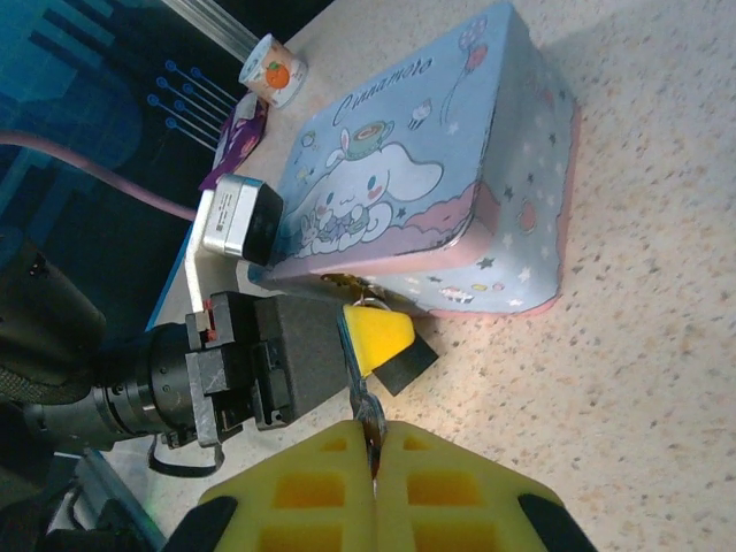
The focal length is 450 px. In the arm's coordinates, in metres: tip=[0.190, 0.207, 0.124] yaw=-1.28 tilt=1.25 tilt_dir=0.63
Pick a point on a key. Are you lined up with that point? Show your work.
Key: pixel (368, 412)
Going straight down, the gripper lands at: (608, 514)
Offset right in the image ≈ 0.007 m, ignoring height (the point only appears left of the landing spot because of the viewpoint)
Offset up in the image ≈ 0.004 m
Image right, in the arm's axes = (cos(yaw), sin(yaw)) = (cos(-1.28), sin(-1.28)) = (0.287, -0.958)
Image up, in the arm's axes = (-sin(yaw), cos(yaw)) = (0.958, 0.287)
Move = offset right * image right + offset up * image up = 0.007 * (0.287, -0.958) + 0.004 * (0.958, 0.287) = (0.006, -0.006) m
Goal = tip + move = (0.190, 0.207) + (0.006, -0.006) = (0.196, 0.201) m
Distance to move = sqrt(0.006^2 + (-0.006)^2) = 0.008 m
Lined up (within 0.02 m)? 0.008 < 0.02, so yes
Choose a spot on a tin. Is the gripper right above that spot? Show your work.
Tin: pixel (460, 171)
Going straight down, the gripper lands at: (608, 514)
Offset right in the image ≈ 0.011 m, ignoring height (the point only appears left of the landing spot because of the viewpoint)
Offset up in the image ≈ 0.109 m
Image right, in the arm's axes = (cos(yaw), sin(yaw)) = (cos(-1.28), sin(-1.28)) = (0.287, -0.958)
Image up, in the arm's axes = (-sin(yaw), cos(yaw)) = (0.958, 0.287)
Move = offset right * image right + offset up * image up = 0.011 * (0.287, -0.958) + 0.109 * (0.958, 0.287) = (0.108, 0.021) m
Goal = tip + move = (0.190, 0.207) + (0.108, 0.021) = (0.298, 0.228) m
Distance to move = sqrt(0.108^2 + 0.021^2) = 0.110 m
Lined up (within 0.02 m)? 0.110 >= 0.02, so no
